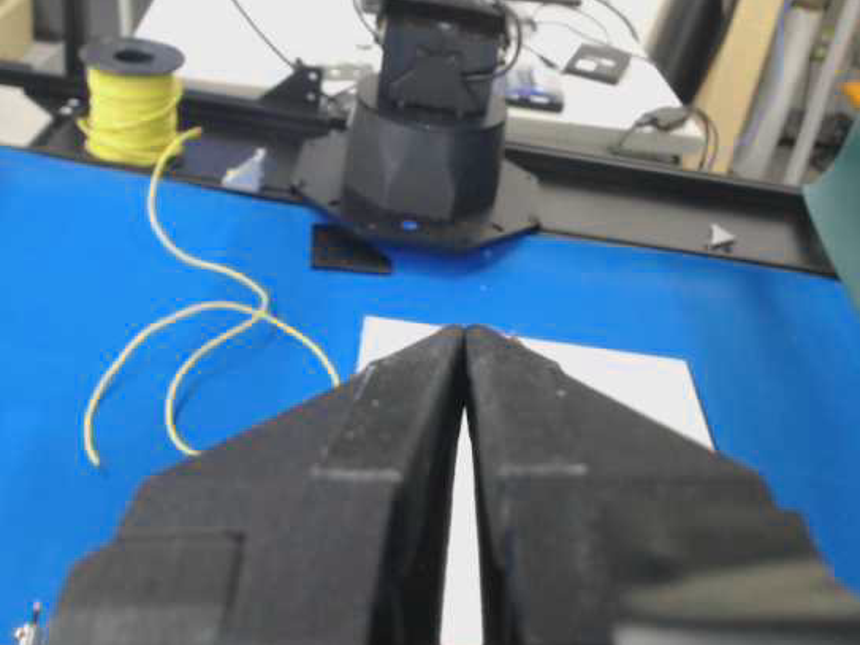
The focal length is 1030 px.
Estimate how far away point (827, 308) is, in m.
0.752
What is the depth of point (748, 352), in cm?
68.3
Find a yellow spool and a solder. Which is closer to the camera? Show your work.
Yellow spool: at (133, 99), depth ≈ 75.2 cm
Solder: at (216, 305), depth ≈ 62.5 cm
Comparison: 62.5 < 75.2
Closer to the camera: solder
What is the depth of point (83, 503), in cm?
47.2
